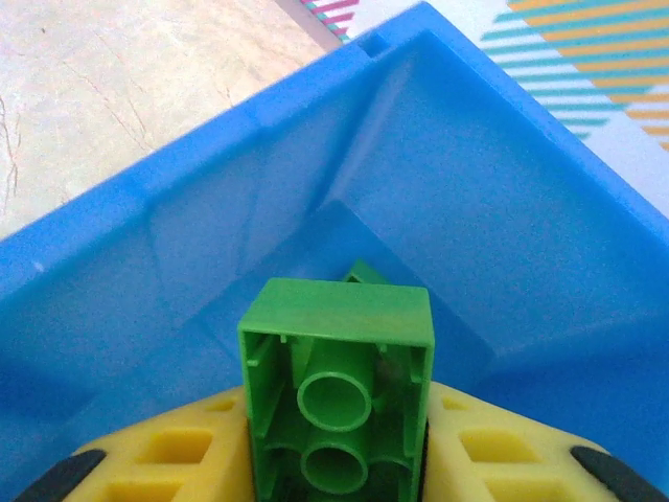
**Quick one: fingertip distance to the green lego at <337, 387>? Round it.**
About 2 centimetres from the green lego at <337, 387>.

